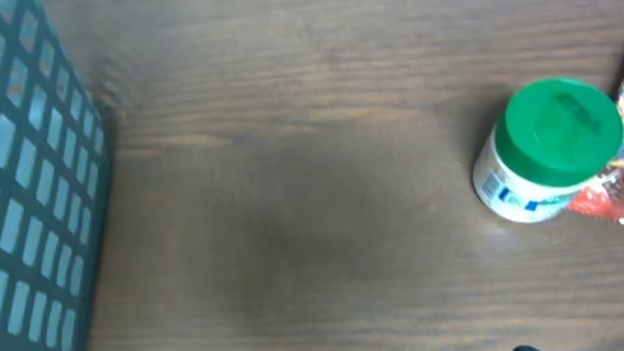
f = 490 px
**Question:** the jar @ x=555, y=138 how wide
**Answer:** 6.1 cm

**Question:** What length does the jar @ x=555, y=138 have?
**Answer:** 9.8 cm

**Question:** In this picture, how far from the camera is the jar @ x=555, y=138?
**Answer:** 28.8 cm

